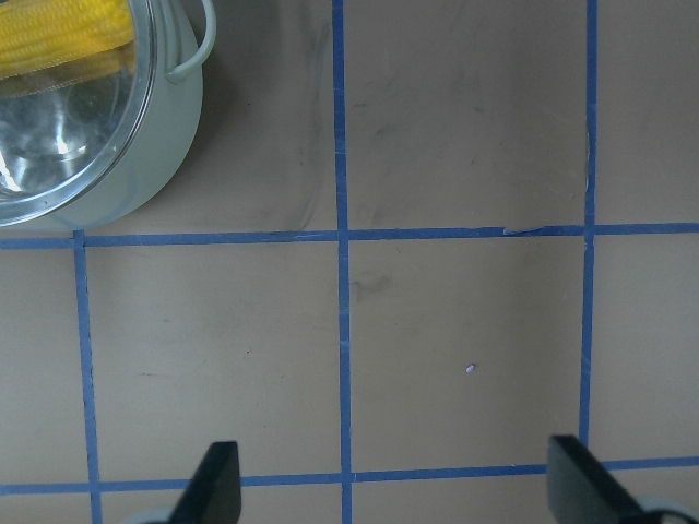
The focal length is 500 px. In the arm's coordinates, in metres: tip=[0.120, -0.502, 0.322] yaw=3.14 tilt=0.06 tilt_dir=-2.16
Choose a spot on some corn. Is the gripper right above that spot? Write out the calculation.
Corn: pixel (45, 33)
Spot straight below the gripper: (354, 310)
Error right in the picture: about -0.220 m
Error up in the picture: about 0.219 m
Picture right, in the arm's axes = (cos(yaw), sin(yaw)) = (cos(3.14), sin(3.14)) = (-1.000, 0.002)
Picture up, in the arm's axes = (-sin(yaw), cos(yaw)) = (-0.002, -1.000)
Move = error right * picture right + error up * picture up = -0.220 * (-1.000, 0.002) + 0.219 * (-0.002, -1.000) = (0.220, -0.219) m
Goal = tip + move = (0.120, -0.502) + (0.220, -0.219) = (0.340, -0.721) m
Length of the move = sqrt(0.220^2 + (-0.219)^2) = 0.310 m
Lined up (within 0.02 m)? 0.310 >= 0.02, so no
